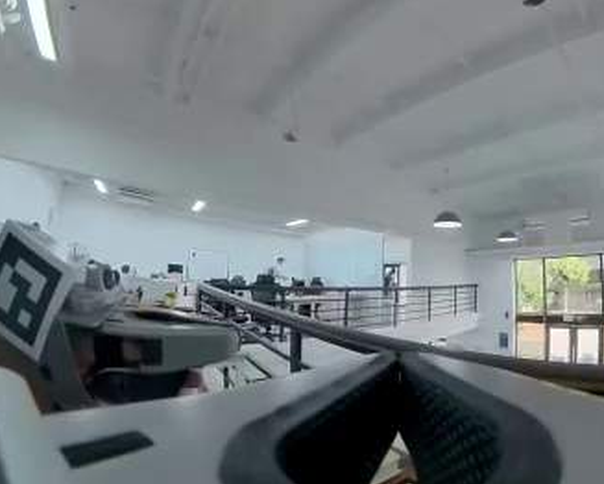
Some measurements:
Question: What's the 3D distance the spot at (579, 21) to the spot at (475, 12)? In feet, please.
Answer: 3.7

Question: Depth reading at the spot at (220, 148)? In feet, please.
Answer: 14.9

Question: Does the camera see the spot at (590, 289) from a shorter distance than the spot at (579, 21)?
Answer: No

Question: I need to know: is the spot at (475, 12) over 2.9 feet from the camera?
Answer: Yes

Question: From the camera, how far is the spot at (361, 0)? In feet, please.
Answer: 6.6

Question: Is the distance from the camera to the spot at (377, 54) smaller than the distance from the camera to the spot at (473, 122)?
Answer: Yes

